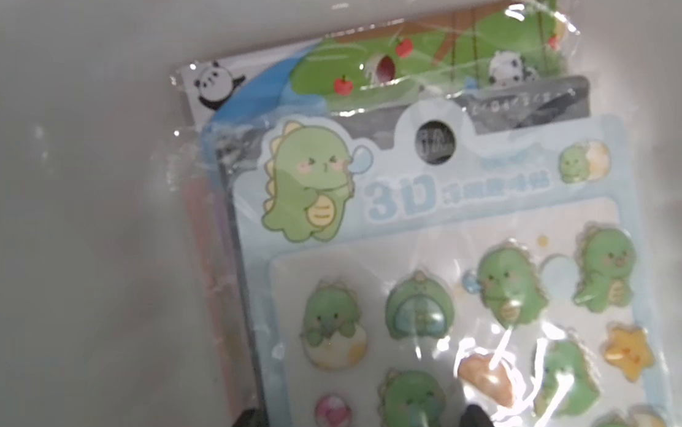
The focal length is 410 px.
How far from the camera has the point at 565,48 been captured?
8.9cm

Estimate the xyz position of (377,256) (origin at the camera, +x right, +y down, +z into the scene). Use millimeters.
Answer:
(7, 8, 82)

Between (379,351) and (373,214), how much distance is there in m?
0.025

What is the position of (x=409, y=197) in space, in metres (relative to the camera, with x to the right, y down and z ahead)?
(0.014, -0.003, 0.082)

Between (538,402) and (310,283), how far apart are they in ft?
0.170

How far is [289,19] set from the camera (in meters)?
0.084

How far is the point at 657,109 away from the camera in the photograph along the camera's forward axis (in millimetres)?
93

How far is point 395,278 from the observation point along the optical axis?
0.271 ft

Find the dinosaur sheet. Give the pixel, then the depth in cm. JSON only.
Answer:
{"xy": [446, 313], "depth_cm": 8.4}

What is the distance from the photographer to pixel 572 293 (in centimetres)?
8.5

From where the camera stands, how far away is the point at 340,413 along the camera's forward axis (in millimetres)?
82

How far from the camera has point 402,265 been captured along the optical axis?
8.3 cm

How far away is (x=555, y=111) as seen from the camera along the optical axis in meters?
0.084

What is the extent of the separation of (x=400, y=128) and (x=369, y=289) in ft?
0.100

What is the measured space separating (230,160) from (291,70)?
2.1 centimetres
